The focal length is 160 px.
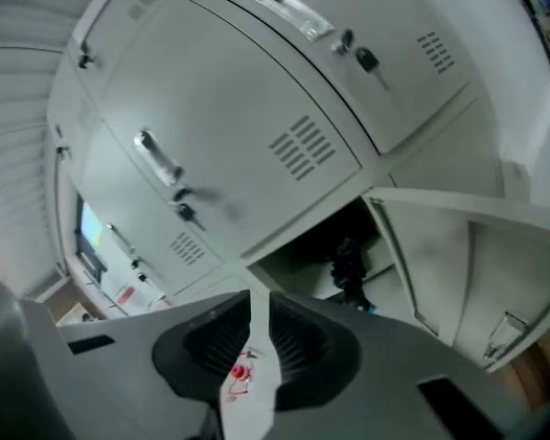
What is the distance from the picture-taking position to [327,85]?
7.13 inches

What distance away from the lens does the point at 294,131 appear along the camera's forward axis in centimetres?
21.4

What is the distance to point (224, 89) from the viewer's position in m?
0.191

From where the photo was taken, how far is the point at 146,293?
1135 mm

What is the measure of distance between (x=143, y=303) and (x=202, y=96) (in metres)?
1.651

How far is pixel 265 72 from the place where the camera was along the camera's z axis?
17.9 centimetres

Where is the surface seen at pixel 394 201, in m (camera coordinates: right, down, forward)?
(0.148, -0.022, 0.171)

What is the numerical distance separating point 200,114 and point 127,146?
201 millimetres

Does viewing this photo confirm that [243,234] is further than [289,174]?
Yes

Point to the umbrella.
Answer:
(347, 260)

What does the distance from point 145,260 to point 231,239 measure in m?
0.308

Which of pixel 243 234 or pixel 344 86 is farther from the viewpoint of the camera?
pixel 243 234

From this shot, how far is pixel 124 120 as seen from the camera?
0.211 m

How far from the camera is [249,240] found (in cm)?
29.6

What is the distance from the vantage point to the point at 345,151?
22.0cm

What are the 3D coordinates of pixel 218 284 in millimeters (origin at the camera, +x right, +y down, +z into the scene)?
(-140, 164, 364)

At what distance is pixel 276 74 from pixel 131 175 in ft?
1.176

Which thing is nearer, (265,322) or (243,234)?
(243,234)
